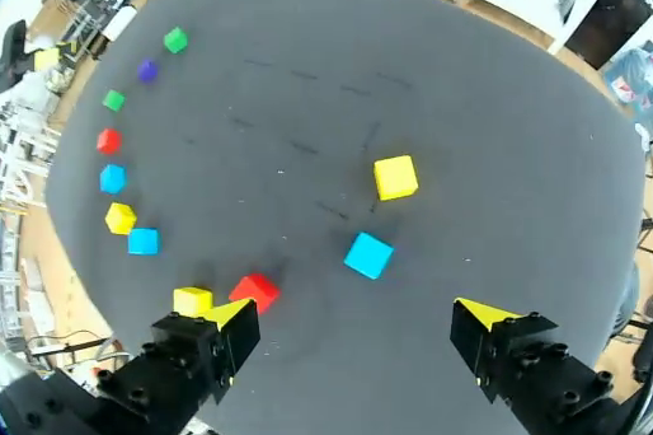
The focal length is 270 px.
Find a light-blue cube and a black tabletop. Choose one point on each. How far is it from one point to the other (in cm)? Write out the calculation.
Light-blue cube: at (370, 255), depth ≈ 22.1 cm
Black tabletop: at (483, 104), depth ≈ 27.0 cm
Difference in the image plane ≈ 20.5 cm
Depth difference = 27.0 - 22.1 = 4.9 cm
Straight-line distance = √(difference in the image plane² + depth difference²) = √(20.5² + 4.9²) = 21.1 cm
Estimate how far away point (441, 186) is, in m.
0.258
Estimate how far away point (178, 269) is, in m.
0.258
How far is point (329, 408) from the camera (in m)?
0.228
